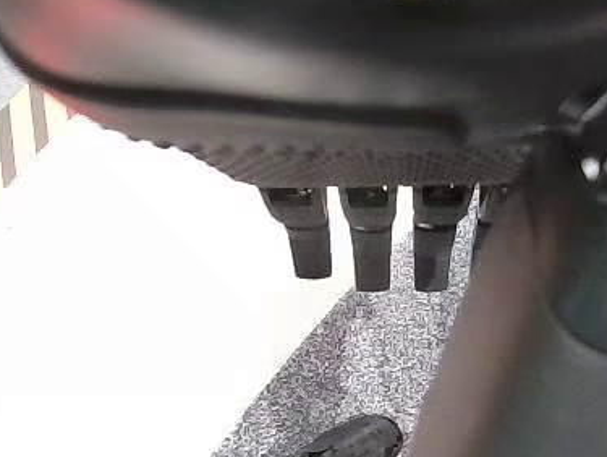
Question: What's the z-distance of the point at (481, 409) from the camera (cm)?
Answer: 7

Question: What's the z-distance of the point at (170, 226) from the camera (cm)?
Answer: 67

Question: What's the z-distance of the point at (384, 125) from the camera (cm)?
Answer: 6

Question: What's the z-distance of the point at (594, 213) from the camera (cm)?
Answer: 6

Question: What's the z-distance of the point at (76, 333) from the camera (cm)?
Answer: 63

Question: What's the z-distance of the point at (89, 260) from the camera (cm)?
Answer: 66

